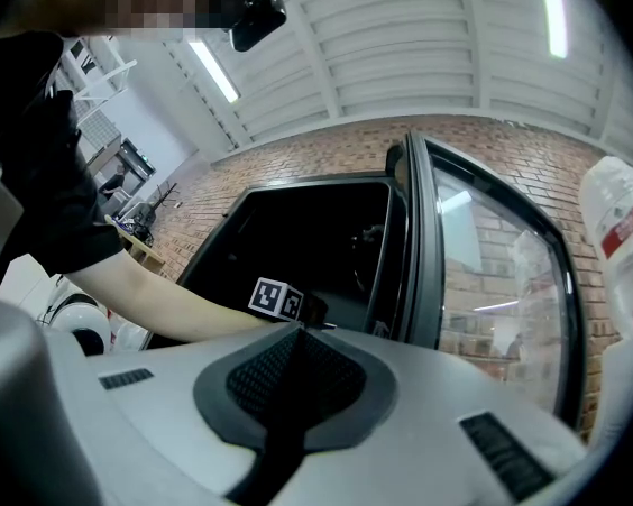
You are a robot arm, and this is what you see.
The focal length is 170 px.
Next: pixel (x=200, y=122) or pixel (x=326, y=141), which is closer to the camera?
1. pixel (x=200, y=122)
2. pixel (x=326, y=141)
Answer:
2. pixel (x=326, y=141)
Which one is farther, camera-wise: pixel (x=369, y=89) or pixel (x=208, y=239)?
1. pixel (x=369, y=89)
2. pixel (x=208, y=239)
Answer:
1. pixel (x=369, y=89)
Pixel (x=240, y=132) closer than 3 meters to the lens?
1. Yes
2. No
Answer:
1. Yes
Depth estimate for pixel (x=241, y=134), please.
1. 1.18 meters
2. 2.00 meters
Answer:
2. 2.00 meters
